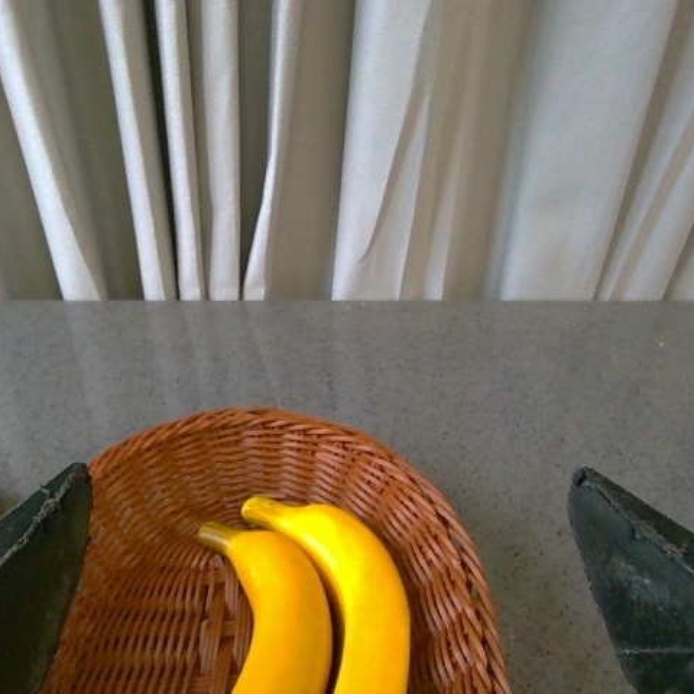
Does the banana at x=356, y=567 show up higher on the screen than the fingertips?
No.
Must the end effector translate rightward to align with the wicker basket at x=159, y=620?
No
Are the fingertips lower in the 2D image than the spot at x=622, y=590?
No.
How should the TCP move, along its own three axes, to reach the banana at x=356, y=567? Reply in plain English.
Roughly 2.9 cm right, 17.7 cm down and 12.8 cm forward.
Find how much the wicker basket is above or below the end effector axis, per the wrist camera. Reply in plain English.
The wicker basket is 22.0 cm down.
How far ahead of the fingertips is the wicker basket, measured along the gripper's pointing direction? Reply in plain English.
About 12.6 cm, forward only.
